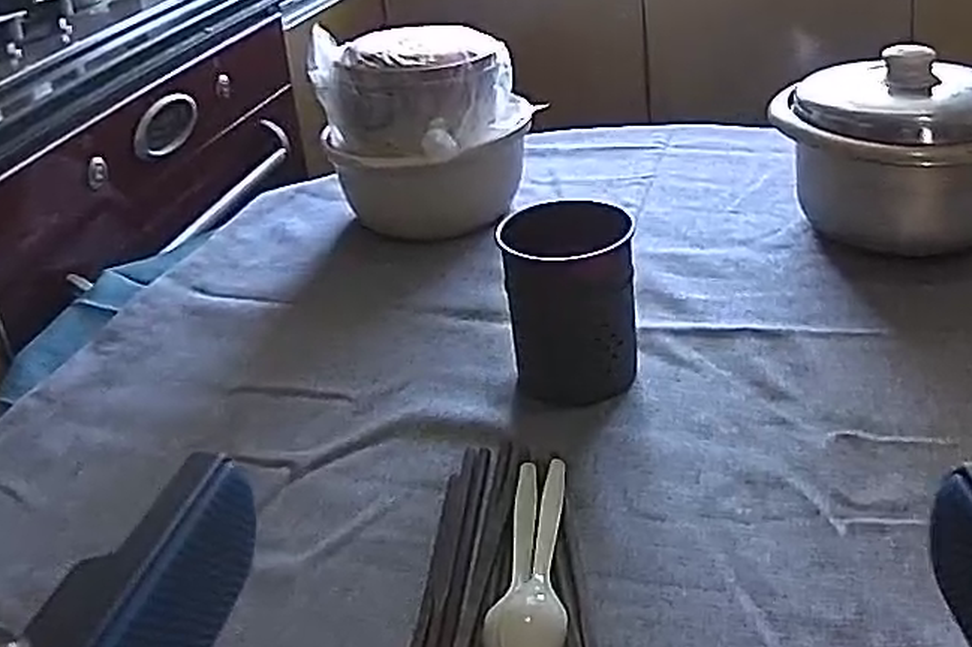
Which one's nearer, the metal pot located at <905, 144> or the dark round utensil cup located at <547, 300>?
the dark round utensil cup

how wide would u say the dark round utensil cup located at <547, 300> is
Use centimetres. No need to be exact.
approx. 7 cm

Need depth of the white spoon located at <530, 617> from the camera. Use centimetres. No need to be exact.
approx. 38 cm

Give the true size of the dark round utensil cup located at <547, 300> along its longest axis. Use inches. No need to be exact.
approx. 5 in

